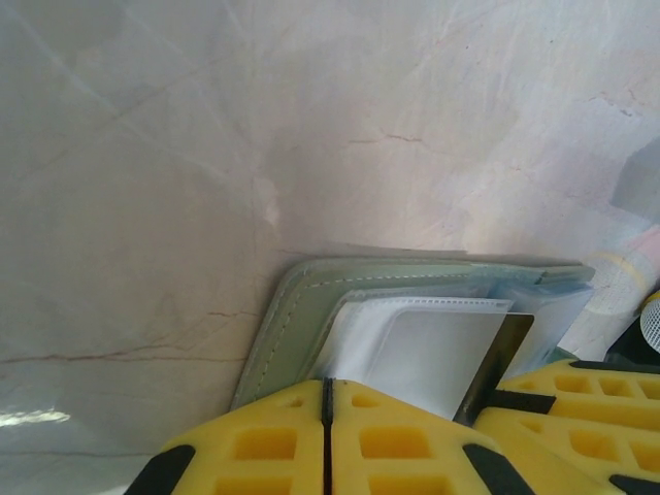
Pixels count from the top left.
**Question:** Is the spot at pixel 532,253 at less than 0.1m from the camera? Reply YES or NO.
**Answer:** NO.

**Question:** Could you estimate how far the spot at pixel 406,62 is from the camera?
**Answer:** It's 0.064m away.

**Question:** Depth of the spot at pixel 460,349 from the viewer?
**Answer:** The spot at pixel 460,349 sits about 0.114m away.

**Question:** The spot at pixel 597,137 or the spot at pixel 364,325: which one is farther away from the camera?
**Answer:** The spot at pixel 597,137.

**Question:** Estimate the camera's range to the spot at pixel 364,438.
**Answer:** I'd say 0.068m.

**Question:** Does the gap between the lens and the spot at pixel 326,413 exceed 0.1m? Reply YES or NO.
**Answer:** NO.

**Question:** How far does the spot at pixel 532,253 sit from the spot at pixel 406,62?
**Answer:** They're about 0.093m apart.

